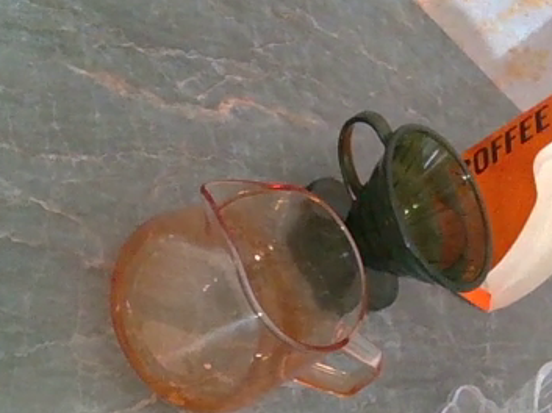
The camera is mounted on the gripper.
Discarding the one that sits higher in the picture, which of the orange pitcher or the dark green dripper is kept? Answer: The orange pitcher.
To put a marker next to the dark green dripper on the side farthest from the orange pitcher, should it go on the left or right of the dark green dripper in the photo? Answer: Right.
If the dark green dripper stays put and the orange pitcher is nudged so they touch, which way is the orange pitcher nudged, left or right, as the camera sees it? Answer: Right.
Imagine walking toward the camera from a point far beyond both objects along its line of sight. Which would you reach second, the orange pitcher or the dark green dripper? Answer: The orange pitcher.
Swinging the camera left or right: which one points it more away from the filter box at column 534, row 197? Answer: Left.
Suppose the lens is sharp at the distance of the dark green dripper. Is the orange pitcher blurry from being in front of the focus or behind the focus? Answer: In front of the focus.
